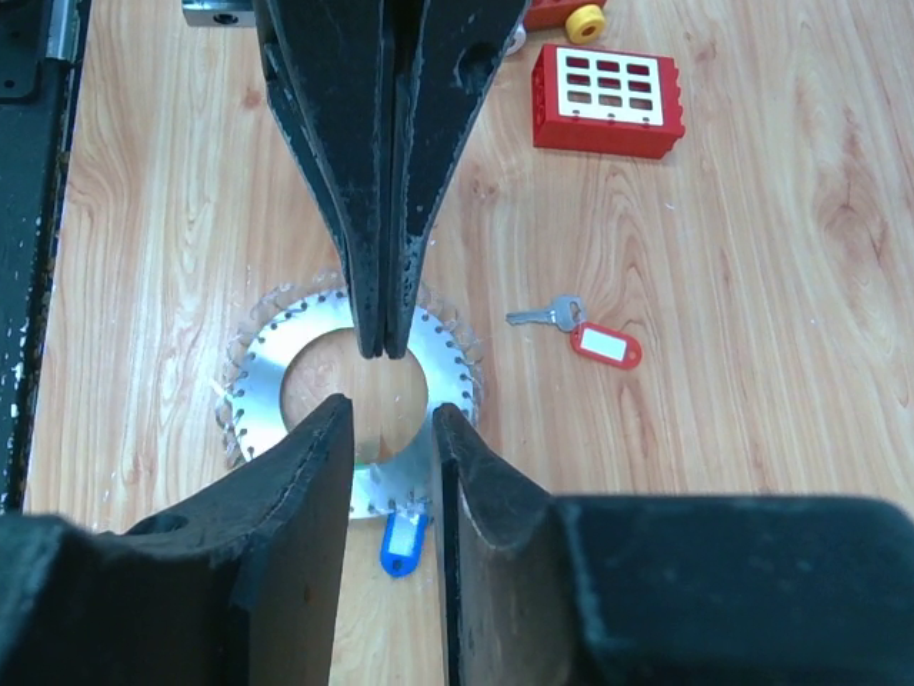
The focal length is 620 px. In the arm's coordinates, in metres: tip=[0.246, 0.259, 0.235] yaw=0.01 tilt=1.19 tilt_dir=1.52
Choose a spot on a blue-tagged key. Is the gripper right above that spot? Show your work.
Blue-tagged key: pixel (406, 522)
Spot straight below the gripper: (350, 484)
Offset right in the picture ~ 0.032 m
Offset up in the picture ~ -0.021 m
Picture right, in the arm's axes = (cos(yaw), sin(yaw)) = (cos(0.01), sin(0.01)) = (1.000, 0.010)
Picture up, in the arm's axes = (-sin(yaw), cos(yaw)) = (-0.010, 1.000)
Move = offset right * picture right + offset up * picture up = 0.032 * (1.000, 0.010) + (-0.021) * (-0.010, 1.000) = (0.032, -0.021) m
Goal = tip + move = (0.246, 0.259) + (0.032, -0.021) = (0.278, 0.238) m
Distance to move = sqrt(0.032**2 + (-0.021)**2) = 0.038 m
Lined up (within 0.02 m)? 0.038 >= 0.02, so no
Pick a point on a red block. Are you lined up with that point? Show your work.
Red block: pixel (604, 93)
Spot straight below the gripper: (350, 484)
Offset right in the picture ~ 0.163 m
Offset up in the picture ~ 0.258 m
Picture right, in the arm's axes = (cos(yaw), sin(yaw)) = (cos(0.01), sin(0.01)) = (1.000, 0.010)
Picture up, in the arm's axes = (-sin(yaw), cos(yaw)) = (-0.010, 1.000)
Move = offset right * picture right + offset up * picture up = 0.163 * (1.000, 0.010) + 0.258 * (-0.010, 1.000) = (0.160, 0.260) m
Goal = tip + move = (0.246, 0.259) + (0.160, 0.260) = (0.406, 0.519) m
Distance to move = sqrt(0.160**2 + 0.260**2) = 0.305 m
Lined up (within 0.02 m)? 0.305 >= 0.02, so no
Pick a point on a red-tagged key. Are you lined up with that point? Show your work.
Red-tagged key: pixel (609, 346)
Spot straight below the gripper: (350, 484)
Offset right in the picture ~ 0.163 m
Offset up in the picture ~ 0.087 m
Picture right, in the arm's axes = (cos(yaw), sin(yaw)) = (cos(0.01), sin(0.01)) = (1.000, 0.010)
Picture up, in the arm's axes = (-sin(yaw), cos(yaw)) = (-0.010, 1.000)
Move = offset right * picture right + offset up * picture up = 0.163 * (1.000, 0.010) + 0.087 * (-0.010, 1.000) = (0.162, 0.089) m
Goal = tip + move = (0.246, 0.259) + (0.162, 0.089) = (0.408, 0.348) m
Distance to move = sqrt(0.162**2 + 0.089**2) = 0.185 m
Lined up (within 0.02 m)? 0.185 >= 0.02, so no
